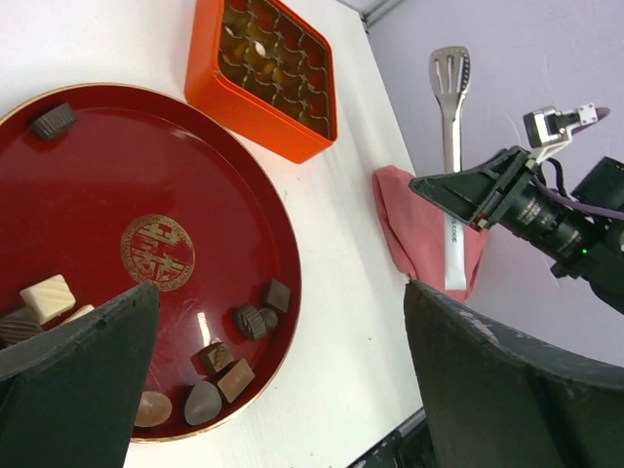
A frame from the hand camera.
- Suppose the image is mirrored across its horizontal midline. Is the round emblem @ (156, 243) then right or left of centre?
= left
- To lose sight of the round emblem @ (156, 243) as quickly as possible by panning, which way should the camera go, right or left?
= right
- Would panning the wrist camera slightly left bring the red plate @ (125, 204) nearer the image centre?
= yes
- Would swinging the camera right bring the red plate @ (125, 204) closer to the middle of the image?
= no
